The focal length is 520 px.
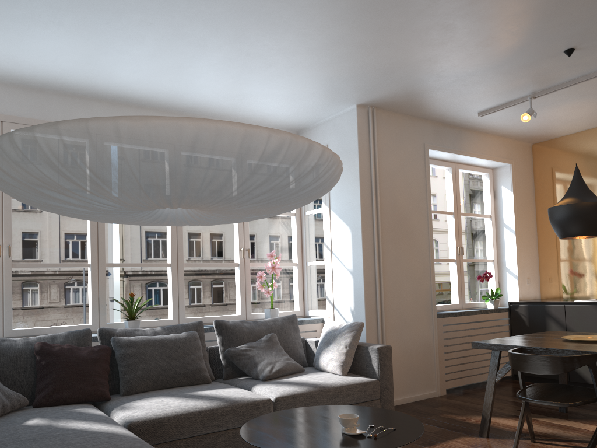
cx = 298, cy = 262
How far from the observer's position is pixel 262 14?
3.13 m

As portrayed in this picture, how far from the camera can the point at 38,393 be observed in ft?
10.6

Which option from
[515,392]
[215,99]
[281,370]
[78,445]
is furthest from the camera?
[515,392]

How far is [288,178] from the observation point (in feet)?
6.16

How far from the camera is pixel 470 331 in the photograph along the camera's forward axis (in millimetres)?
5457

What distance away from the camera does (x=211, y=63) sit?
379cm

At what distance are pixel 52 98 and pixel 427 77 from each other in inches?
120

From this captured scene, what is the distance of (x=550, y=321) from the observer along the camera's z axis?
544 cm

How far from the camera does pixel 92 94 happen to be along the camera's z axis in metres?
4.29

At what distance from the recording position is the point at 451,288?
27.4 meters

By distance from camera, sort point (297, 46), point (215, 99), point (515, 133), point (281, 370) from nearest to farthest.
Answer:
point (297, 46) → point (281, 370) → point (215, 99) → point (515, 133)

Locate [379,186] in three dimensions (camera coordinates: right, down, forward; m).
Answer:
(0.77, -0.71, 4.85)

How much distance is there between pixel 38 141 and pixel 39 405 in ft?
7.13

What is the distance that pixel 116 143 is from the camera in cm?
155

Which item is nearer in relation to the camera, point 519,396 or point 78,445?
point 78,445

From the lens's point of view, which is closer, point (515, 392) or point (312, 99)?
point (312, 99)

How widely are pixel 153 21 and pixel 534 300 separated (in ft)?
15.7

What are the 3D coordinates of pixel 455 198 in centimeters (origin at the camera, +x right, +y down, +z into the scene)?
(178, -73, 583)

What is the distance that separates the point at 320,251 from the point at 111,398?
160ft

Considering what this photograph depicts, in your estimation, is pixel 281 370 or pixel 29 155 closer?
pixel 29 155

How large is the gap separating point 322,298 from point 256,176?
164 feet

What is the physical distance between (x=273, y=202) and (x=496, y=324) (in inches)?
174

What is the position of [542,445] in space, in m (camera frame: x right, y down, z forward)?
(1.65, 1.23, 3.48)
